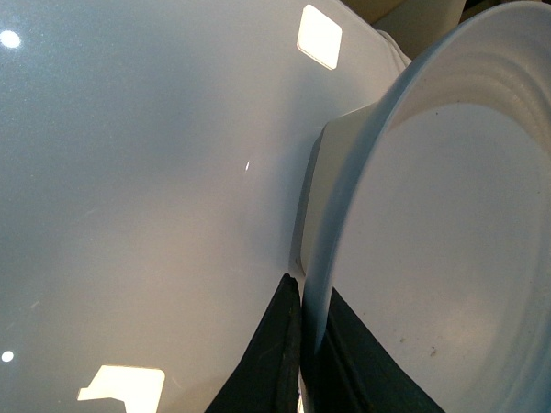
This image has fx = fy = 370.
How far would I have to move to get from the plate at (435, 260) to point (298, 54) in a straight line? 47.5 centimetres
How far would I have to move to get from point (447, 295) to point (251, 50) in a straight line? 44.0 centimetres
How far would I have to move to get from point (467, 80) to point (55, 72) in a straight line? 37.1 centimetres
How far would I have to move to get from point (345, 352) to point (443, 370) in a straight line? 10.9 centimetres
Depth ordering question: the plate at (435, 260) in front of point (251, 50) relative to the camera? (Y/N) Y
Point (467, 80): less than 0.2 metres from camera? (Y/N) Y
